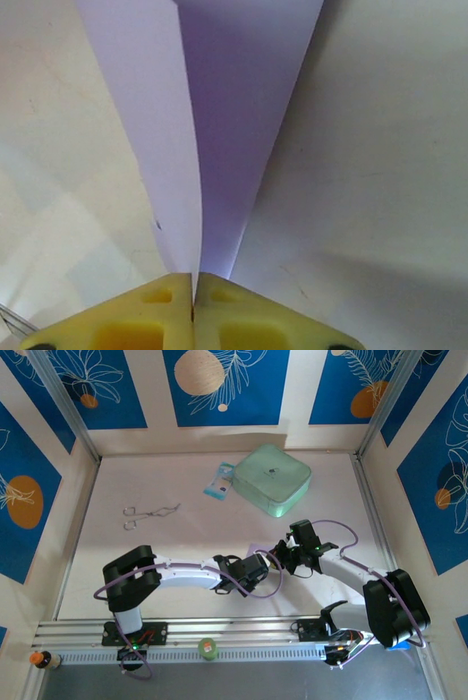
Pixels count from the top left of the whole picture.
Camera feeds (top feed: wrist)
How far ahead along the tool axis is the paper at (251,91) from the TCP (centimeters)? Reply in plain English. Approximately 2.0 cm.
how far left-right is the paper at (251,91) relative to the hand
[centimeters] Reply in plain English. Estimate: 1.2 cm to the right.
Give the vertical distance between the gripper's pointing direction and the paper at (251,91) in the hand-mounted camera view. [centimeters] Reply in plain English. Move 3.8 cm up.
